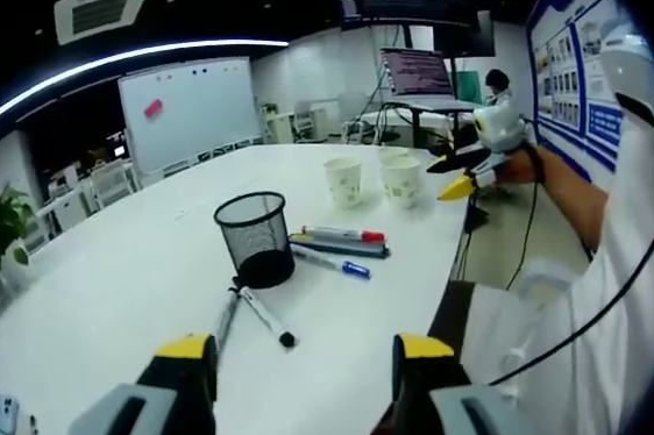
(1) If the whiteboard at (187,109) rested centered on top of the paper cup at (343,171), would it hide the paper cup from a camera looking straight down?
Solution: Yes
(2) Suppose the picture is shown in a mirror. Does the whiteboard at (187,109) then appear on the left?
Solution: No
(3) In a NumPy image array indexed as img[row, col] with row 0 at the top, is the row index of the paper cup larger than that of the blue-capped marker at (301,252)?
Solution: No
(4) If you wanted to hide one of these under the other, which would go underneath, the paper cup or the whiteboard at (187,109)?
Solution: The paper cup
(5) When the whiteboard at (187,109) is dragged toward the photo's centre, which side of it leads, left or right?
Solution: Right
